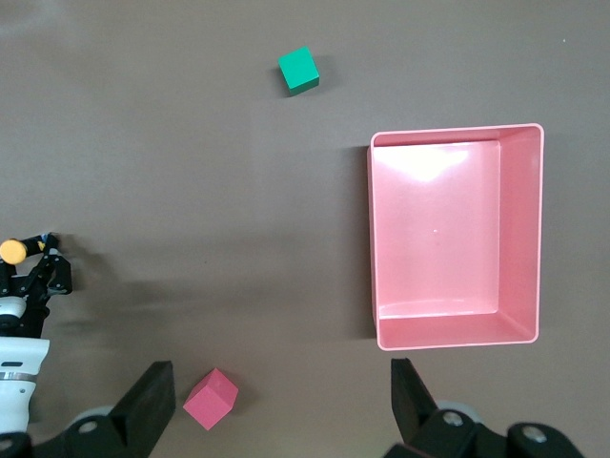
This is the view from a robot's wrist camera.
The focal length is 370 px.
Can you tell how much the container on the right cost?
No, I can't tell its price from the photo.
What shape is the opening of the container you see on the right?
A rounded rectangle
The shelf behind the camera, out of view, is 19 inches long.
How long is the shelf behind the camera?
The shelf is 19 inches long.
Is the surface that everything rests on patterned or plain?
It's a plain grey surface with no printed pattern, just shadows and soft reflections.
distance camera the point at (417, 393)
0.119 meters
Please report the distance between the lens and the point at (462, 266).
0.637 meters
Give me the range from the camera to the red cube seen at (211, 400).
0.610 meters
